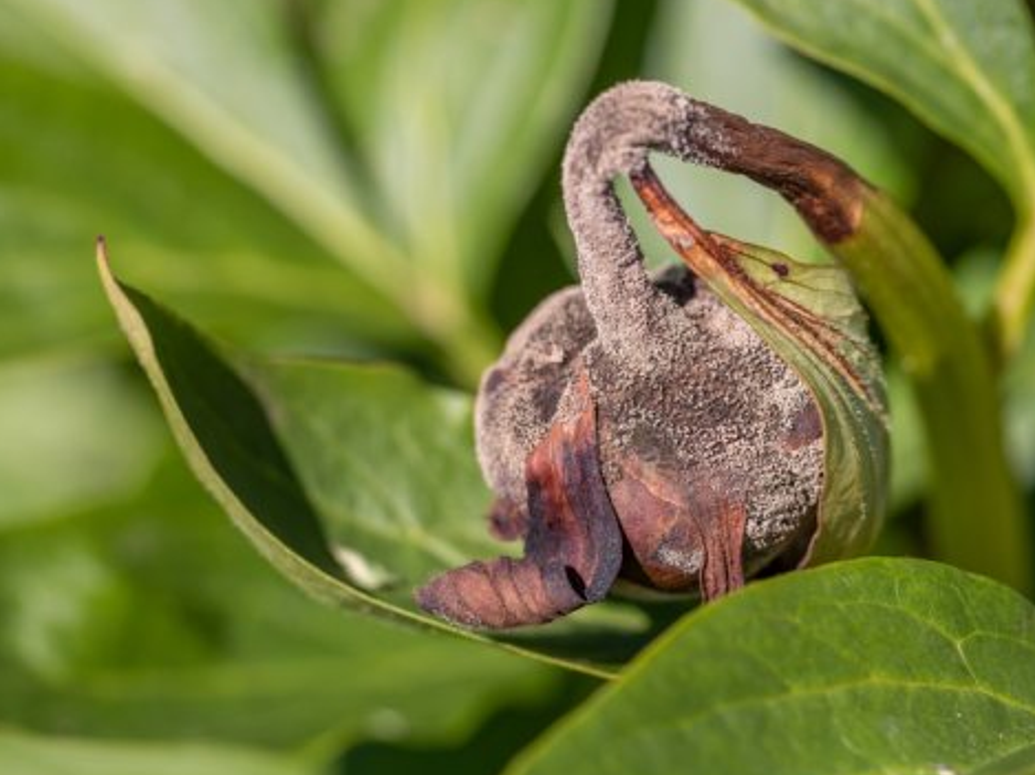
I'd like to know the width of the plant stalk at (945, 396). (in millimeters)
About 5mm

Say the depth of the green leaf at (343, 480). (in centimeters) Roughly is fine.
About 19cm

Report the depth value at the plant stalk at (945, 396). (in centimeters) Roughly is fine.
About 19cm

